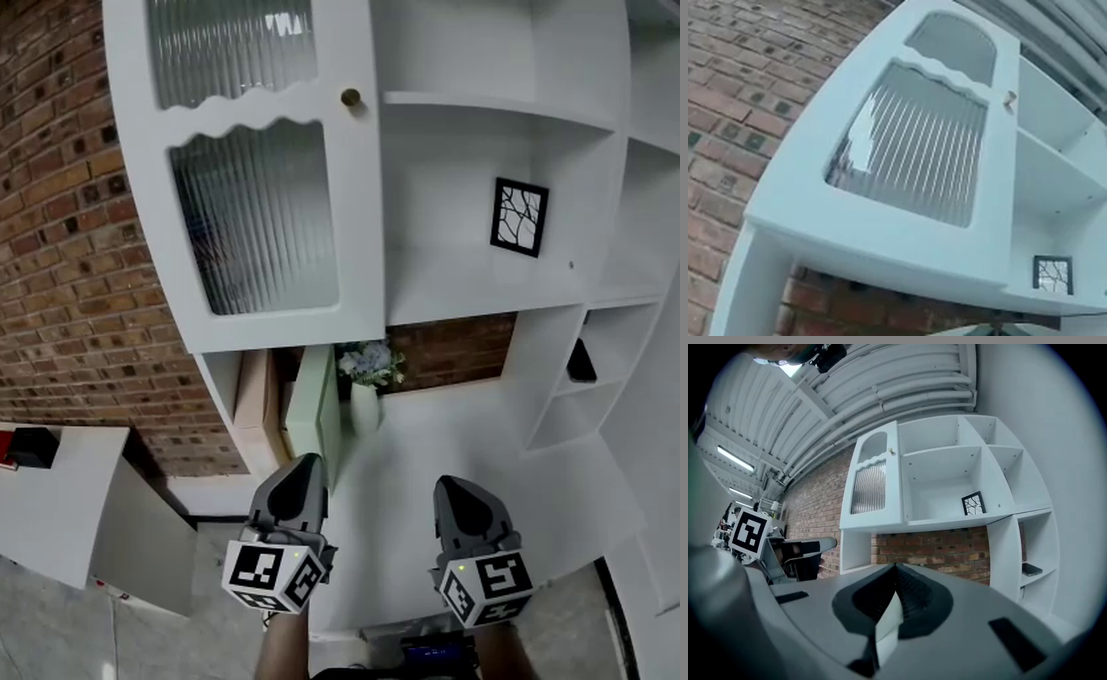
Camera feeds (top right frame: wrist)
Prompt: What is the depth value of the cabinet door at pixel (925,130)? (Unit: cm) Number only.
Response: 33.7

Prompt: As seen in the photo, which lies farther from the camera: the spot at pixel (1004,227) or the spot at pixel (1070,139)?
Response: spot at pixel (1070,139)

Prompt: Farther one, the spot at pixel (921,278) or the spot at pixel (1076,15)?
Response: spot at pixel (1076,15)

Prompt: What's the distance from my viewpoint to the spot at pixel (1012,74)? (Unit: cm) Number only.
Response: 45.9

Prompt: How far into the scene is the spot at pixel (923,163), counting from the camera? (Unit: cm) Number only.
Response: 31.0

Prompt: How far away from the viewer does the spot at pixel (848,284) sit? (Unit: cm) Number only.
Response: 49.3

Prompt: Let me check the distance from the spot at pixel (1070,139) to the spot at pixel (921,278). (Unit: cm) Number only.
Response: 77.7

